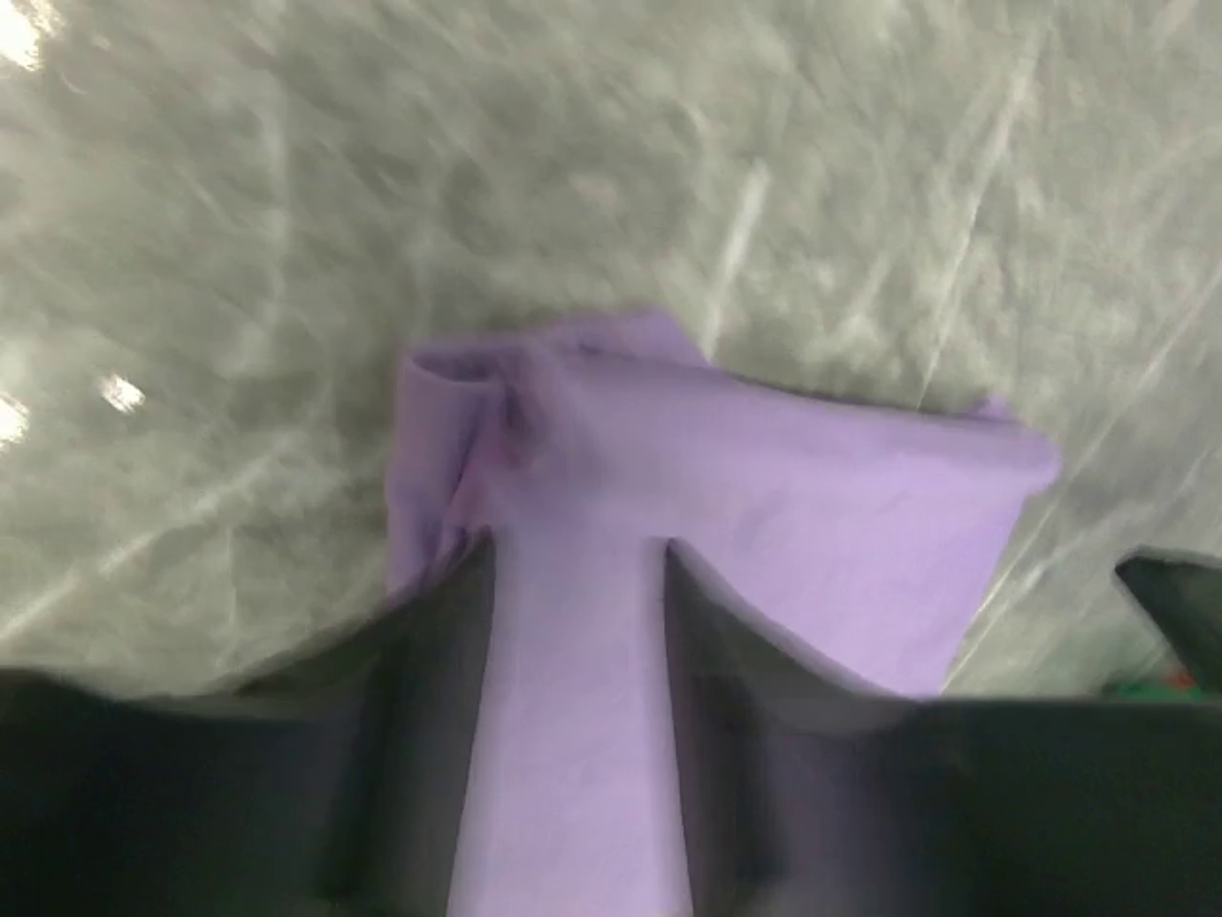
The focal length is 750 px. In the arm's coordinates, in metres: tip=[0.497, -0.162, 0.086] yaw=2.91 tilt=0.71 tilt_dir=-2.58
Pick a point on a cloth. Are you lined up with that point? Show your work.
Cloth: pixel (587, 440)
Spot straight below the gripper: (486, 468)
Gap right in the image ≈ 0.026 m
Gap up in the image ≈ 0.005 m
Image right, in the arm's axes = (cos(yaw), sin(yaw)) = (cos(2.91), sin(2.91)) = (-0.973, 0.230)
Image up, in the arm's axes = (-sin(yaw), cos(yaw)) = (-0.230, -0.973)
Move = gap right · image right + gap up · image up = 0.026 · (-0.973, 0.230) + 0.005 · (-0.230, -0.973) = (-0.026, 0.001) m
Goal = tip + move = (0.497, -0.162) + (-0.026, 0.001) = (0.471, -0.161) m
Distance to move = √((-0.026)² + 0.001²) = 0.026 m
Lined up (within 0.02 m)? 0.026 ≥ 0.02, so no
